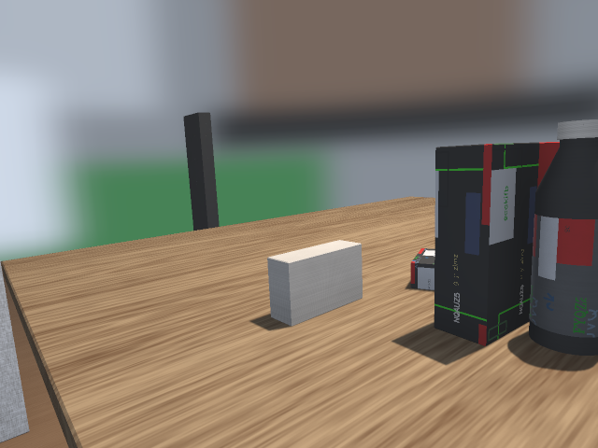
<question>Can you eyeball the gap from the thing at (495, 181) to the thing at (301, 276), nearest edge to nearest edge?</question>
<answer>0.100 m</answer>
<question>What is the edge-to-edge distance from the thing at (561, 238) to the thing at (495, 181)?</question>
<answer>0.008 m</answer>
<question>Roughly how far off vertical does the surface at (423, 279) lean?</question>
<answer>0°</answer>
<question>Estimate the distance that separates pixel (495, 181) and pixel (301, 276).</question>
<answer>0.190 m</answer>
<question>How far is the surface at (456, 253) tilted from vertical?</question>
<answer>0°</answer>
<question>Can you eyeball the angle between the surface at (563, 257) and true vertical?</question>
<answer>0°</answer>
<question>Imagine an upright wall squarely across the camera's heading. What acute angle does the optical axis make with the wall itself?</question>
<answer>81°</answer>
